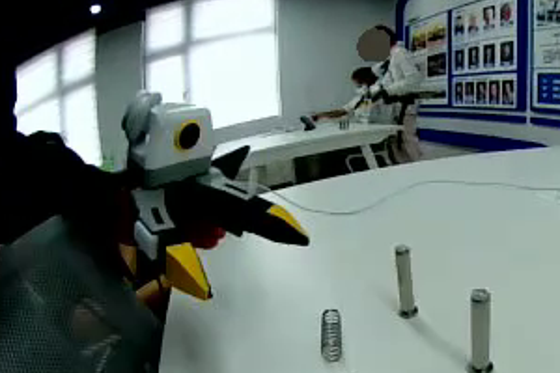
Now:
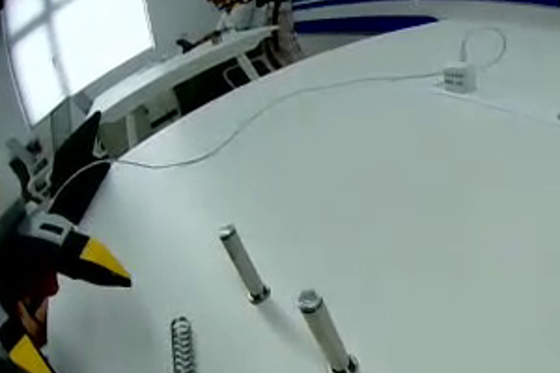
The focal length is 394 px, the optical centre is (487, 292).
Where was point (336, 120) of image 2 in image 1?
[473, 209]
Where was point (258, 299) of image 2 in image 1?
[406, 315]
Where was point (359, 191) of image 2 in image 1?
[497, 261]
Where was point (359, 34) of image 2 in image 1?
[475, 149]
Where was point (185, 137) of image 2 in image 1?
[330, 193]
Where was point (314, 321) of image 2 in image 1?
[479, 311]
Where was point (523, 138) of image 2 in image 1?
out of view
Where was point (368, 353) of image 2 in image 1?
[503, 363]
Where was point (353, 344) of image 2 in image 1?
[491, 355]
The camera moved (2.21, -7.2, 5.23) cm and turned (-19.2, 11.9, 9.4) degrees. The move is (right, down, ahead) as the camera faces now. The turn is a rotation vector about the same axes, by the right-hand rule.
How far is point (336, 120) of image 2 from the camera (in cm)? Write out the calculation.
In image 1: (473, 209)
Lens distortion: too large to triangulate
Depth: about 43.7 cm
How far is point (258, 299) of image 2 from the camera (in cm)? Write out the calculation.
In image 1: (406, 315)
Lens distortion: too large to triangulate
Depth: about 23.5 cm
